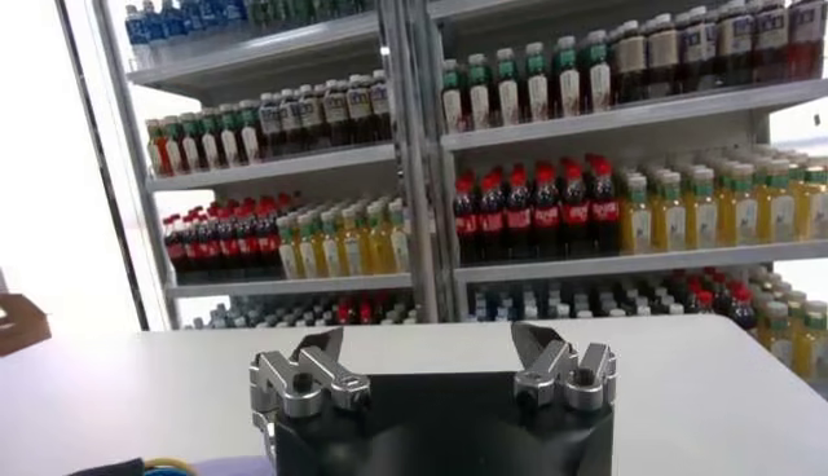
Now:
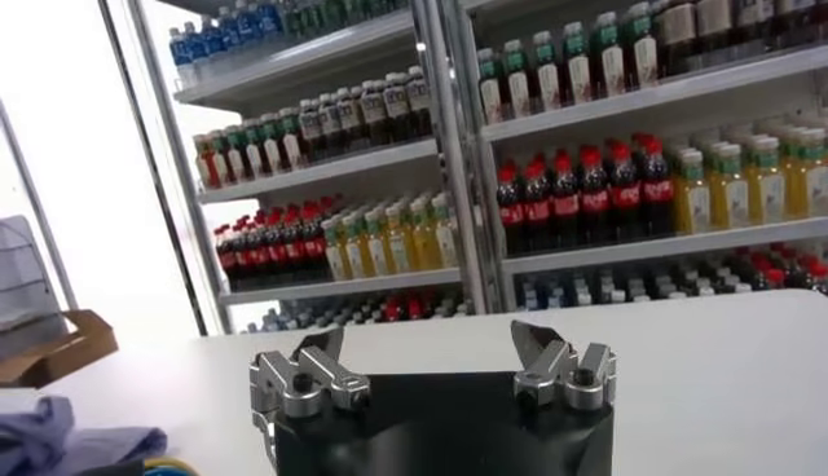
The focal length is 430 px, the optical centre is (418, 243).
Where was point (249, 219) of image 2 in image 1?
[201, 210]
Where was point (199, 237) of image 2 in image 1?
[150, 225]
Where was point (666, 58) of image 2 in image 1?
[619, 86]
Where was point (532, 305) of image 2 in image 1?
[481, 315]
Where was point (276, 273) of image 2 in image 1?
[226, 268]
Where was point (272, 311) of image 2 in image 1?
[221, 306]
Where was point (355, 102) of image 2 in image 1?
[317, 101]
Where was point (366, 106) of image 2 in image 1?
[329, 105]
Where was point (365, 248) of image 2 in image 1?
[319, 248]
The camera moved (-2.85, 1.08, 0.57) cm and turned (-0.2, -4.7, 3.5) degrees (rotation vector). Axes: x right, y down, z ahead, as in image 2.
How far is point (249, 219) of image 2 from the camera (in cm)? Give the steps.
Match in image 1: (201, 210)
Lens distortion: small
With the camera's turn undone = (201, 210) rotated by (0.2, 4.7, -3.5) degrees = (242, 222)
Shift in x = 242 - 249 = -7 px, too small to triangulate
Depth: about 160.7 cm
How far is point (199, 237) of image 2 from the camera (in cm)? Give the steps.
Match in image 1: (150, 225)
Lens distortion: small
With the camera's turn undone = (150, 225) rotated by (0.2, 4.7, -3.5) degrees = (196, 239)
Shift in x = 196 - 199 = -3 px, too small to triangulate
Depth: about 227.3 cm
